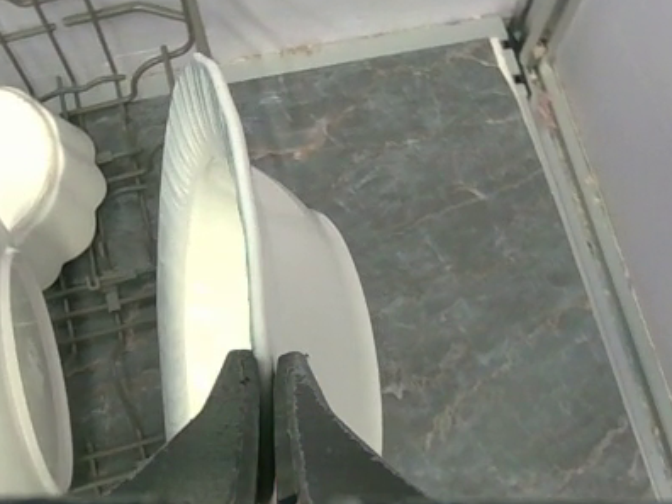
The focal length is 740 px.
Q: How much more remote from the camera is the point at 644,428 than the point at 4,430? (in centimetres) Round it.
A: 17 centimetres
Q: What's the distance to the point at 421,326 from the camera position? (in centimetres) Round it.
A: 44 centimetres
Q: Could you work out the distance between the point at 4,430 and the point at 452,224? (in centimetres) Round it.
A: 30 centimetres
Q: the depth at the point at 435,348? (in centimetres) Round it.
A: 44 centimetres
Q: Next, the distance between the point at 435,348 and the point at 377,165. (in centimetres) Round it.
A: 13 centimetres
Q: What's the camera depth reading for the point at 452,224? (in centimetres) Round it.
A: 47 centimetres
